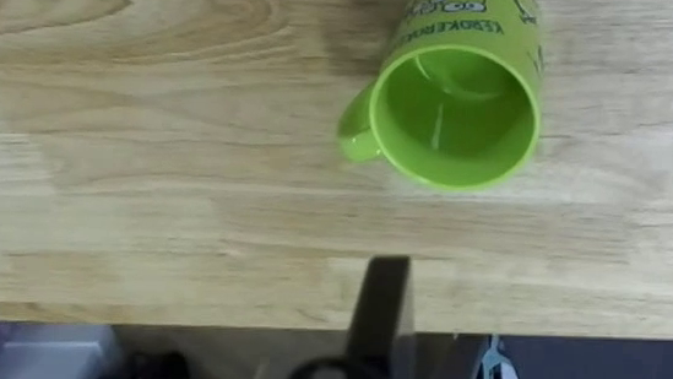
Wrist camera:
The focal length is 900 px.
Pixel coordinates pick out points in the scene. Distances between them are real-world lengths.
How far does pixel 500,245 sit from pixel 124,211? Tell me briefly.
Looks like 10.3 in.
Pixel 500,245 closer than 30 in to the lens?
Yes
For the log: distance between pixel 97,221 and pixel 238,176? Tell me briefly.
About 4.6 in, straight-line.
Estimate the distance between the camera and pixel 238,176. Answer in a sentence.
It's 24.3 in away.
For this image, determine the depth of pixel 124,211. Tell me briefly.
Roughly 25.9 in.
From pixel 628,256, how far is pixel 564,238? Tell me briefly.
1.8 in
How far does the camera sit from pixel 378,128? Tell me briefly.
About 17.9 in.
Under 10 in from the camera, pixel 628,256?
No
